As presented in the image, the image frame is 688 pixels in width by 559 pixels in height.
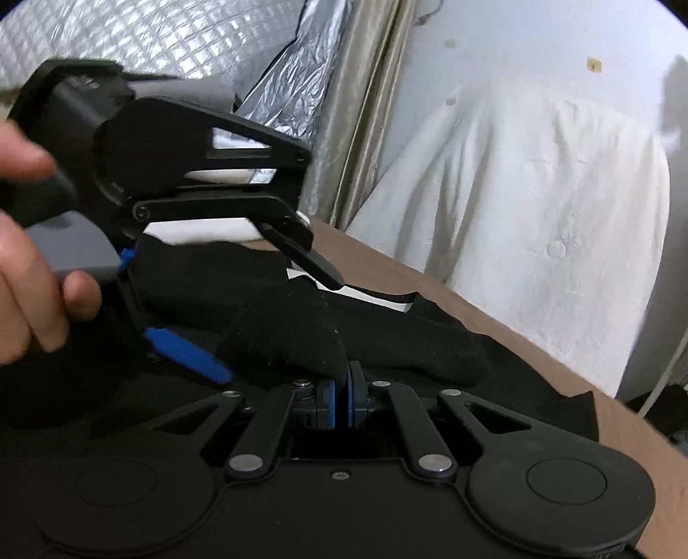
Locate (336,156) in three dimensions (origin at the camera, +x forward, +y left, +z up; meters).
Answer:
(1.080, 0.002, 0.507)

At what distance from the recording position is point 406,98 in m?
1.07

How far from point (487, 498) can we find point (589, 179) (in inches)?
28.07

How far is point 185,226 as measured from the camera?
405mm

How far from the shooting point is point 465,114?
67.0 cm

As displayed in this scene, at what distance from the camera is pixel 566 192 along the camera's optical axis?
20.06 inches

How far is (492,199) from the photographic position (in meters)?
0.59

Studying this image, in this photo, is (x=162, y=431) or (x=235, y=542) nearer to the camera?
(x=235, y=542)

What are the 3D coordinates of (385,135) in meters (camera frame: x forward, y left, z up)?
(1.149, -0.192, 0.639)

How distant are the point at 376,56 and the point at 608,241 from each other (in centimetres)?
102.1

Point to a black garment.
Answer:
(430,344)

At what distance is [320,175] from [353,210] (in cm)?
17.6

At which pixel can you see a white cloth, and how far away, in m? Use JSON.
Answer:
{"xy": [538, 207], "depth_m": 0.545}

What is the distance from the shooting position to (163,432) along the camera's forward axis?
63mm

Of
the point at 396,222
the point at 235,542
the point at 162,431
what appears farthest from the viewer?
the point at 396,222

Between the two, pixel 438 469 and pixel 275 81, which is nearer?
pixel 438 469

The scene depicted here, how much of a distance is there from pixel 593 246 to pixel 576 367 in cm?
24.1

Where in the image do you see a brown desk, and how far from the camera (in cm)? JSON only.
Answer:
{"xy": [517, 342], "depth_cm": 42.2}

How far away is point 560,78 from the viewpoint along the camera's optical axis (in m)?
0.48

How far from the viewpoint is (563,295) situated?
1.695 feet
